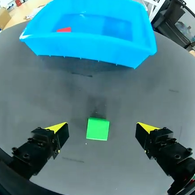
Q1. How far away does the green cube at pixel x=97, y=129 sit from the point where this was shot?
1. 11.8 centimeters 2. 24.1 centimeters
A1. 1. 11.8 centimeters

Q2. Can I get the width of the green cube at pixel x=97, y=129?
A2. 3.0 centimeters

